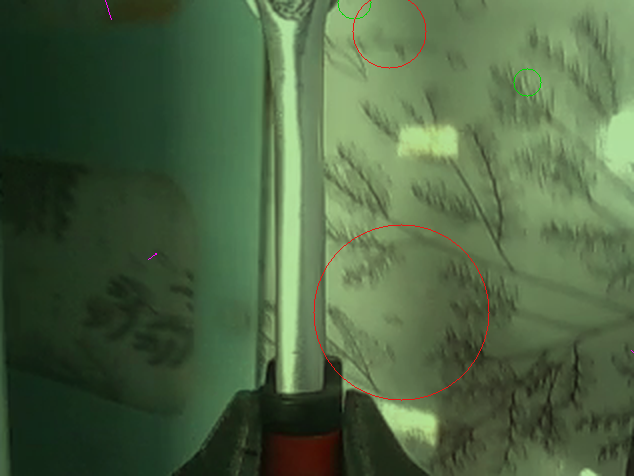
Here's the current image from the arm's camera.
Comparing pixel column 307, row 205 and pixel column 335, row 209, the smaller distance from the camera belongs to pixel column 307, row 205.
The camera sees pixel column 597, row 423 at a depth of 16.2 cm.
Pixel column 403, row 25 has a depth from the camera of 17.8 cm.
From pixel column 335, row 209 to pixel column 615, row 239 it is 6.6 cm.
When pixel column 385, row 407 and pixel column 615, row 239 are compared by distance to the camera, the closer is pixel column 615, row 239.
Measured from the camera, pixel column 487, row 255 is 17.2 cm away.
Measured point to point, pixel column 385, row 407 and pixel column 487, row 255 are 4.6 cm apart.
